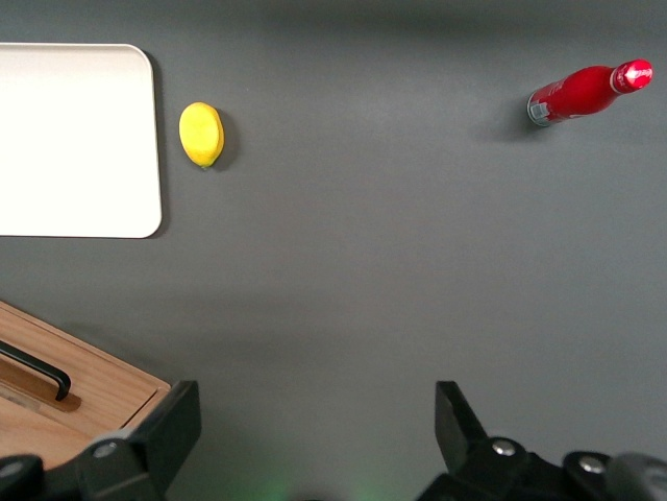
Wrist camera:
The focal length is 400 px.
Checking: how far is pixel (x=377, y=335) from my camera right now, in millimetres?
628
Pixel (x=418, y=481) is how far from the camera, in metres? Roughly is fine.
0.67
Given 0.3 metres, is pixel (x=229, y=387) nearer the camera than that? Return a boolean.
false
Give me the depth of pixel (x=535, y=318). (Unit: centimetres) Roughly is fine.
62
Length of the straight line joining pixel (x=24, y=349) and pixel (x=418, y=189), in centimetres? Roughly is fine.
60
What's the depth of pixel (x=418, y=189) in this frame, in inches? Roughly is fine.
23
